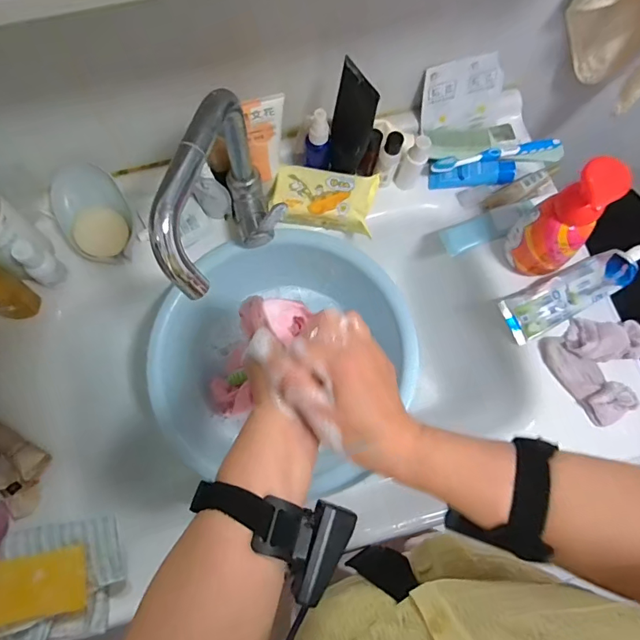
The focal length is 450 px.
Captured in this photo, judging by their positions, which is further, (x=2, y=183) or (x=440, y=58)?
(x=440, y=58)

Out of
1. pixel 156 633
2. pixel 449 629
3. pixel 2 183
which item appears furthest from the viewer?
pixel 2 183

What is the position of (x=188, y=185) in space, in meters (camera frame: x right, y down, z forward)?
(-0.104, -0.104, 0.352)

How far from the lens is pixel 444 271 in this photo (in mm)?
644

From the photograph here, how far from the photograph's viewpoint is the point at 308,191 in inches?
21.88

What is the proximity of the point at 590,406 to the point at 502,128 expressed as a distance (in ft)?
1.263

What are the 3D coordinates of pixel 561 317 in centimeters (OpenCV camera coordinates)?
(28.6, -0.1, 54.9)

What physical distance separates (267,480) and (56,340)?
367 mm

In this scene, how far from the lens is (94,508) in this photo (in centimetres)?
49.5

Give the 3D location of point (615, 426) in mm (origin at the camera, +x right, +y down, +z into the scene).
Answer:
(331, 122, 515)

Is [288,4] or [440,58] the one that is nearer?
[288,4]

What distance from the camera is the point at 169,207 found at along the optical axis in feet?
1.127

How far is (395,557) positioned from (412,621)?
78mm

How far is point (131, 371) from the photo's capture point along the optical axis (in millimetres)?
605

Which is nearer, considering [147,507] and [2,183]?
[2,183]

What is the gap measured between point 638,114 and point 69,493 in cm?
185.5

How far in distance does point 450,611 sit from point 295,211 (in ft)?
1.419

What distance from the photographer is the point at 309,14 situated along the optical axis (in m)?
0.506

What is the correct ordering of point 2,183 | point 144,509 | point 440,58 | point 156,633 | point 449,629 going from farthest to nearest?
point 440,58 > point 144,509 > point 2,183 > point 449,629 > point 156,633

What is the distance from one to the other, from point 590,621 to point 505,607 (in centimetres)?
4.6

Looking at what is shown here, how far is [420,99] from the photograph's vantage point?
1.955 feet

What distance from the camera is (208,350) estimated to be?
2.018ft

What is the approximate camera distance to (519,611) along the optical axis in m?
0.253
